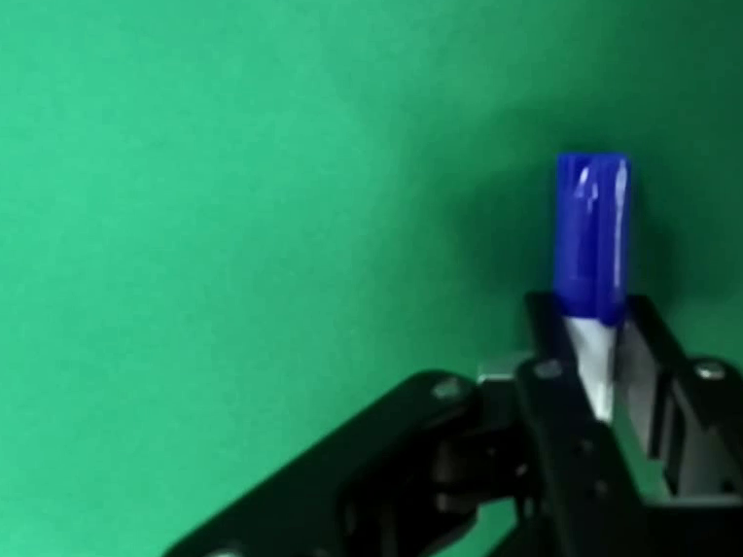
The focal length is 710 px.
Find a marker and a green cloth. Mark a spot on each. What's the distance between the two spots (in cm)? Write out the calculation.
Marker: at (591, 175), depth: about 15.6 cm
Green cloth: at (211, 117), depth: about 16.3 cm
Gap in the image plane: about 8.7 cm
Depth gap = 16.3 - 15.6 = 0.7 cm
Distance = sqrt(gap in the image plane^2 + depth gap^2) = sqrt(8.7^2 + 0.7^2) = 8.7 cm
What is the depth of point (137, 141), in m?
0.164
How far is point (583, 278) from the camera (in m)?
0.158
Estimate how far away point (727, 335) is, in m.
0.180
